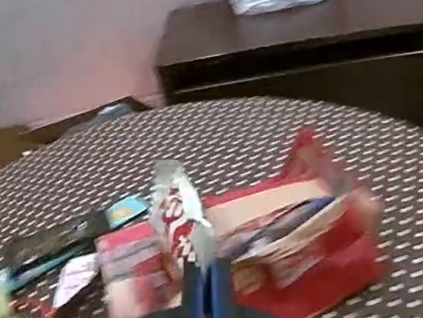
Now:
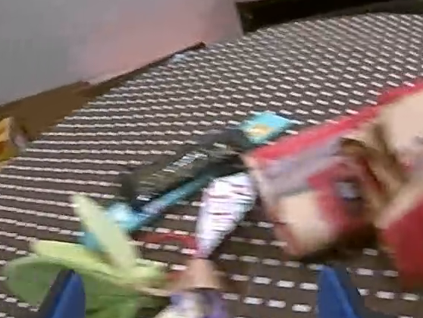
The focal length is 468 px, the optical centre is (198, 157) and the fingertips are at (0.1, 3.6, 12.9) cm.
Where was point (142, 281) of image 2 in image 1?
out of view
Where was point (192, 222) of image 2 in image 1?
[52, 290]
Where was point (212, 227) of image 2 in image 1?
[62, 297]
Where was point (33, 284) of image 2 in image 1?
out of view
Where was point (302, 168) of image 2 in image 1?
[137, 255]
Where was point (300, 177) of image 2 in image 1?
[133, 263]
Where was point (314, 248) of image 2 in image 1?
out of view
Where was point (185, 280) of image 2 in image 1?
out of view
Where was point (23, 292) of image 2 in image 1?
out of view
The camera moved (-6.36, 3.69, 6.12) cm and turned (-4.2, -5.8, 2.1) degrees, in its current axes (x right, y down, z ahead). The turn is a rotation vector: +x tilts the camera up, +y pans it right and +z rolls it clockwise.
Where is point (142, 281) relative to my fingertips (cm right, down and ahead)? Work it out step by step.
Same point in image 1: out of view, so can't triangulate
Depth by eye ≈ 22.0 cm
Right of the camera ≈ -2.7 cm
Down from the camera ≈ 6.0 cm
From the fingertips = (right, down, depth) − fingertips = (-2.7, 6.0, 22.0) − (0.1, 3.6, 12.9) = (-2.8, 2.4, 9.1) cm
If I closed now, would that point be between the fingertips? no
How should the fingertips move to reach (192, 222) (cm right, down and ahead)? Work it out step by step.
Same point in image 1: (52, 290)
Lens distortion: too large to triangulate
Depth by eye ≈ 26.8 cm
Right of the camera = (x − centre x) × depth ÷ focal length = (192 − 198) × 26.8 ÷ 468 = -0.3 cm
Down from the camera = (y − centre y) × depth ÷ focal length = (222 − 157) × 26.8 ÷ 468 = 3.7 cm
From the fingertips = (right, down, depth) − fingertips = (-0.3, 3.7, 26.8) − (0.1, 3.6, 12.9) = (-0.4, 0.1, 13.9) cm
If I closed now, would that point be between the fingertips? no
